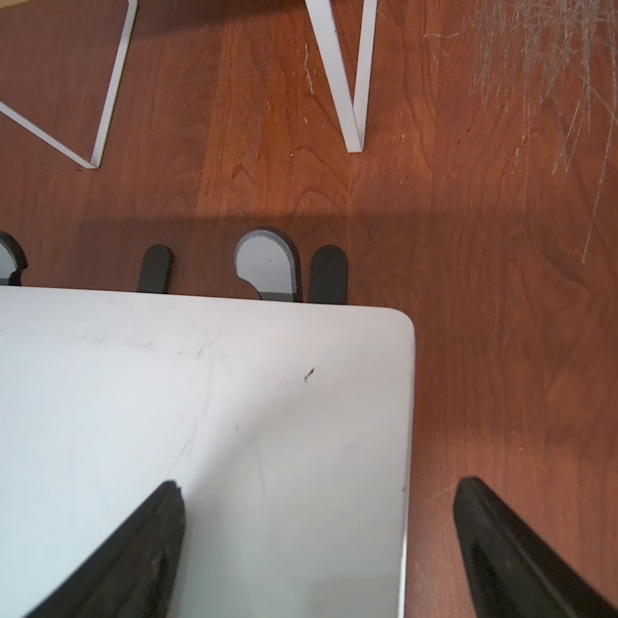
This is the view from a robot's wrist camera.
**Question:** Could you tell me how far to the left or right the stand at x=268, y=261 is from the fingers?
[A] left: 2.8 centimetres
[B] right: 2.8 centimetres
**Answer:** A

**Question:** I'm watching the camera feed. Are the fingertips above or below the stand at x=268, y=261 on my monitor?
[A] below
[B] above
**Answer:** A

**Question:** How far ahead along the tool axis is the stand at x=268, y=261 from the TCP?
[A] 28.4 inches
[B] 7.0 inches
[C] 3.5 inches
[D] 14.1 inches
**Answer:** C

